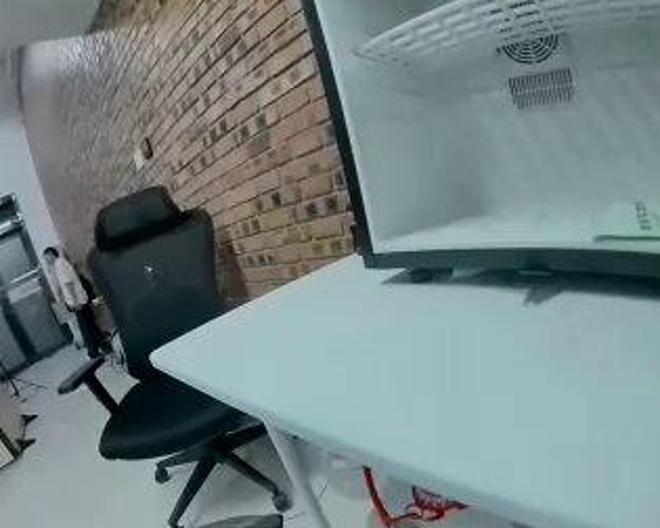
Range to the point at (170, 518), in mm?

863

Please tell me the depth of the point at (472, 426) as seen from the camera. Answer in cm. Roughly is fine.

16

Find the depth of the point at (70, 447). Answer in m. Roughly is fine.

1.59

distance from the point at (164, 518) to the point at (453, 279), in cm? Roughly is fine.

138

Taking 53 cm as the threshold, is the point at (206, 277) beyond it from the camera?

Yes

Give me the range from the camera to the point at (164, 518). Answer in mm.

937

